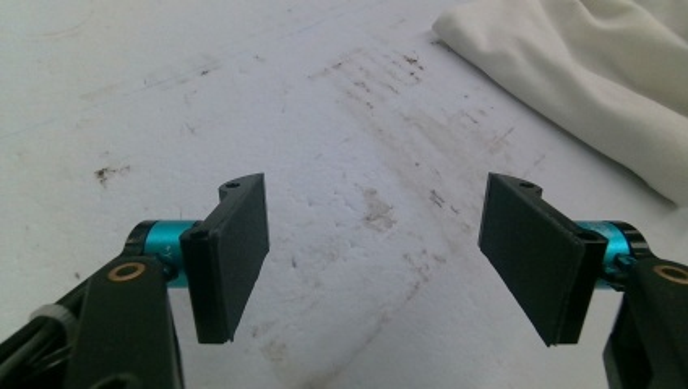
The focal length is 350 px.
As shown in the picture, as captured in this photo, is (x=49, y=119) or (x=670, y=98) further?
(x=670, y=98)

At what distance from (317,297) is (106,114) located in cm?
12.9

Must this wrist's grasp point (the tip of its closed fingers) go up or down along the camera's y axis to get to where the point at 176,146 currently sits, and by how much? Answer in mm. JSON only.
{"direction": "up", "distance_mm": 29}

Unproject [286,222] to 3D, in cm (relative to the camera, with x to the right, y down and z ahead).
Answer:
(-2.4, 1.2, 14.7)

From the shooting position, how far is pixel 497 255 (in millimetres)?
101

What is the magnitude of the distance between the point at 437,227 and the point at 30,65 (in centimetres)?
21.1

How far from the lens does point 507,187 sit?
0.315ft

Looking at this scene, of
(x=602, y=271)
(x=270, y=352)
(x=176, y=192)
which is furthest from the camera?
(x=176, y=192)

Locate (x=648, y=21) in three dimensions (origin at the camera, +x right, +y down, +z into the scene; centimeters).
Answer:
(20.9, -11.9, 24.1)

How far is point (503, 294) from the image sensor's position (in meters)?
0.146

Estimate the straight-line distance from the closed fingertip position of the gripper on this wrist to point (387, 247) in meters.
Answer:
0.039

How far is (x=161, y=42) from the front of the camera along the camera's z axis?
0.196 meters

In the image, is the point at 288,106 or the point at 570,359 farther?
the point at 288,106

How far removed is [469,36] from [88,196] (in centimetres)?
22.7

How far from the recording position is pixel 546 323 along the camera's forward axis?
0.258ft

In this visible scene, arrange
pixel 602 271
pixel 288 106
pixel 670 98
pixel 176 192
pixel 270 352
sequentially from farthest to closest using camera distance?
pixel 670 98, pixel 288 106, pixel 176 192, pixel 270 352, pixel 602 271

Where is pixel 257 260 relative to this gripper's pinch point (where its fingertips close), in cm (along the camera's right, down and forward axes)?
(-3.3, 1.0, -1.8)

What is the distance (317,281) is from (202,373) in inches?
1.92

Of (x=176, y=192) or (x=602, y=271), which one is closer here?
(x=602, y=271)

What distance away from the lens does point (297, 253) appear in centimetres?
14.1

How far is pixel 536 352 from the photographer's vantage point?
0.441 feet

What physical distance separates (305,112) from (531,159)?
0.127 metres

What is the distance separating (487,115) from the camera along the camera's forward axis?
210mm

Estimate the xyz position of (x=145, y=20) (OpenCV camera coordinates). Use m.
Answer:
(-0.117, -0.102, 0.205)

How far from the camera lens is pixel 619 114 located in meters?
0.196

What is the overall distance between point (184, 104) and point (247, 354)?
0.401 ft

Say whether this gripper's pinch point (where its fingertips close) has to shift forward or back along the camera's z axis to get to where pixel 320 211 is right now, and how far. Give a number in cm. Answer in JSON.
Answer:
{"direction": "forward", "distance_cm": 3.9}
